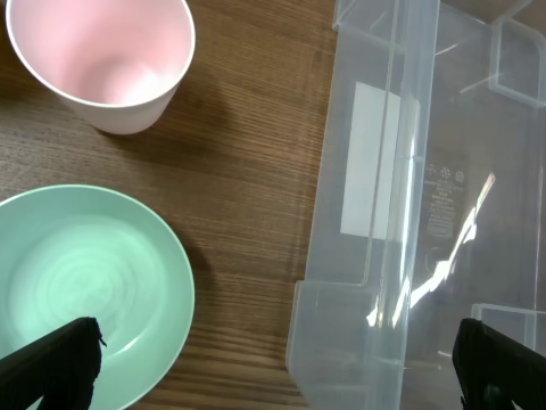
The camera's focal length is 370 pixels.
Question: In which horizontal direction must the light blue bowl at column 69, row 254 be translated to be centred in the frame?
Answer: right

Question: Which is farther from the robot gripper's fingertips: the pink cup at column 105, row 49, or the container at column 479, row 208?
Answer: the container

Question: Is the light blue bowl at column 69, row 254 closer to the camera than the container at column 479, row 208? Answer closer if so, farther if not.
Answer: closer

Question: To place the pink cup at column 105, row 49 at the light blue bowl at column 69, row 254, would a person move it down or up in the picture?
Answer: down

